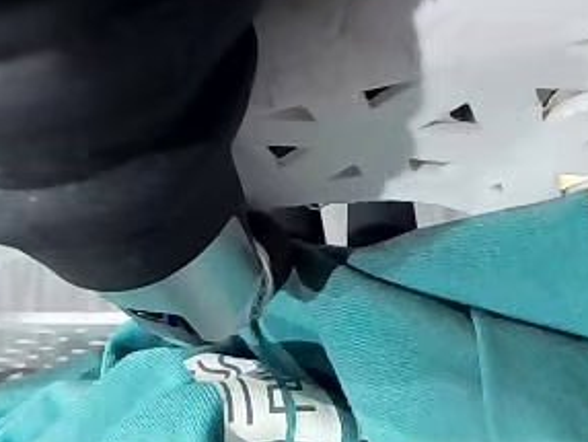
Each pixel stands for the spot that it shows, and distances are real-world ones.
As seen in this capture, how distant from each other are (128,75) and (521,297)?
7.8 cm

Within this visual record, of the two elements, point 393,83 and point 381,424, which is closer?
point 393,83

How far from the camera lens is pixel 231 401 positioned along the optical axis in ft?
0.410

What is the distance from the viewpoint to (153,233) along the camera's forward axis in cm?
7.5

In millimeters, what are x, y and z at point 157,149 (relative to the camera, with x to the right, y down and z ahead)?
(-14, -8, 65)

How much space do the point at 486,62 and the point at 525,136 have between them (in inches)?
0.67

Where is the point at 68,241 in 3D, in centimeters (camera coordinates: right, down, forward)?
(-2.5, 0.2, 7.3)

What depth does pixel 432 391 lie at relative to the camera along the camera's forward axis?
10.6cm

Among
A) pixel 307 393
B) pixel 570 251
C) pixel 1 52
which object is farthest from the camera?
pixel 307 393

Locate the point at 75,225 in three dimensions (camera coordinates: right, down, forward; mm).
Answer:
(-24, 0, 70)

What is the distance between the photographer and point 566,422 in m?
0.102

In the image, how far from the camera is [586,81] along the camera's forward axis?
0.237 ft

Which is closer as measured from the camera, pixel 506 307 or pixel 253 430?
pixel 506 307

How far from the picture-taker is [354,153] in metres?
0.087

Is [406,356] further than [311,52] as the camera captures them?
Yes

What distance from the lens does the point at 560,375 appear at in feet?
0.342

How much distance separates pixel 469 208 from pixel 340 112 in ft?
0.122

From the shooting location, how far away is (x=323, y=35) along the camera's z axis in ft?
0.222

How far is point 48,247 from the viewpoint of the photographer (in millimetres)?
74

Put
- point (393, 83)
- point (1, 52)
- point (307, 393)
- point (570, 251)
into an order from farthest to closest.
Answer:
point (307, 393) → point (570, 251) → point (393, 83) → point (1, 52)

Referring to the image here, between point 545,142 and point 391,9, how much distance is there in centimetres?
3.3

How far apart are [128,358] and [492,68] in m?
0.100
